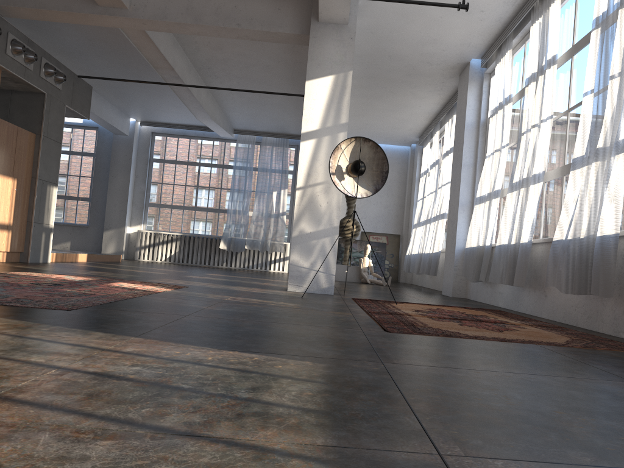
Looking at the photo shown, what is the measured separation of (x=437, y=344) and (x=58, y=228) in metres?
15.2

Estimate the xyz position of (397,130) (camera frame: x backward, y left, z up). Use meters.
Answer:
(-14.06, -1.63, 3.00)

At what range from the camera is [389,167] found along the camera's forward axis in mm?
15893

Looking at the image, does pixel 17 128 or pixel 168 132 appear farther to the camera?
pixel 168 132

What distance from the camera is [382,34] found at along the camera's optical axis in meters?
8.30

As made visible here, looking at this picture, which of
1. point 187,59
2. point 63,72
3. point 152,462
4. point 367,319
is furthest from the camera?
point 187,59

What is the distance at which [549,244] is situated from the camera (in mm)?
5846

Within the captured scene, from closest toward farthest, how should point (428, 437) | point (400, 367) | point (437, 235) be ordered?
1. point (428, 437)
2. point (400, 367)
3. point (437, 235)

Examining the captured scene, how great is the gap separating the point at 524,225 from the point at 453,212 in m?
3.25

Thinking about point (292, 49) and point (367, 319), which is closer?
point (367, 319)

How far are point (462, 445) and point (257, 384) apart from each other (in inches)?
28.0

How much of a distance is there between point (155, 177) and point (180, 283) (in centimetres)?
1004

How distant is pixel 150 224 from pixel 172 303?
12.3m

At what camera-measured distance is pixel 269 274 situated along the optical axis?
497 inches

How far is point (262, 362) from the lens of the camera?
209 centimetres

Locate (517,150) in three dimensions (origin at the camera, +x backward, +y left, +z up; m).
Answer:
(-6.91, -2.33, 1.22)

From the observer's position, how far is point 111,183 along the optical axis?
1527 cm

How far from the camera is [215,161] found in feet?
51.6

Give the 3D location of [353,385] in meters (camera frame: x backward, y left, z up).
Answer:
(-1.83, -0.06, -0.47)

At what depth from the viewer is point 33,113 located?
8.61 m

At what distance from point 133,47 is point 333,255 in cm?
592

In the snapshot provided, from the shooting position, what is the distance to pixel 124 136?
15321mm

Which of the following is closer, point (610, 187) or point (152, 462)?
point (152, 462)
